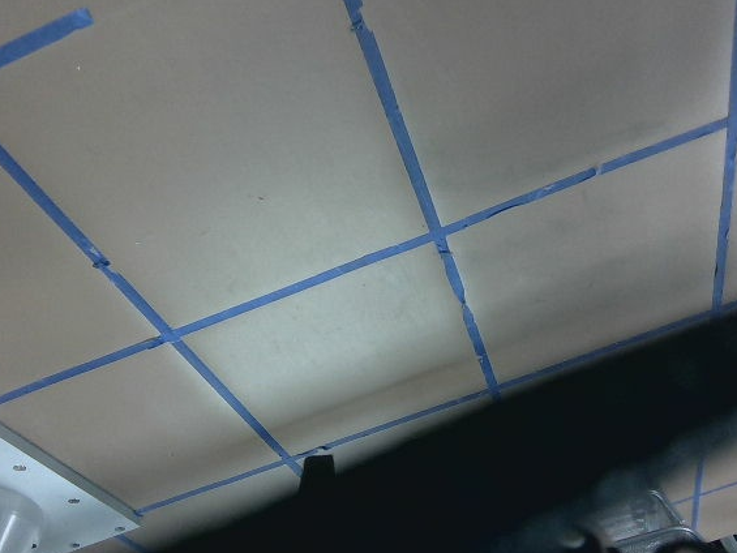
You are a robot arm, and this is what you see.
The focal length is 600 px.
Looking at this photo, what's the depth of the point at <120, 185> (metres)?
0.406 metres
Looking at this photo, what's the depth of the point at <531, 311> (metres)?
0.571 metres
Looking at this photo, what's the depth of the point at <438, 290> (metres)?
0.529 metres
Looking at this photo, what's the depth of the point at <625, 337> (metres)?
0.625 metres
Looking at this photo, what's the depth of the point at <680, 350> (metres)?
0.658 metres
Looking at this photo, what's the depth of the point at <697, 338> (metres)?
0.649 metres
